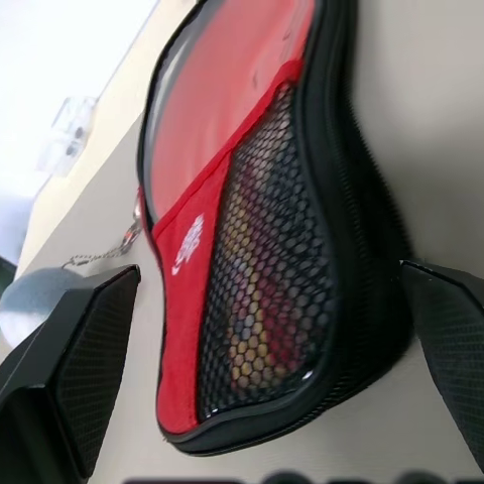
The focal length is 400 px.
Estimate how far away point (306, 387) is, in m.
0.093
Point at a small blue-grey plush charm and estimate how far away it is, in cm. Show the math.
Position in the image: (27, 301)
Opposite edges: (1, 328), (61, 268)
Span in pixels = √((61 − 1)² + (328 − 268)²) = 85 px
Actual span ≈ 6.0 cm
Distance = focal length × actual span / span in pixels = 400 × 6.0 / 85 = 28.2 cm
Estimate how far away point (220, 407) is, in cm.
11.9
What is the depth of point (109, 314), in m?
0.082
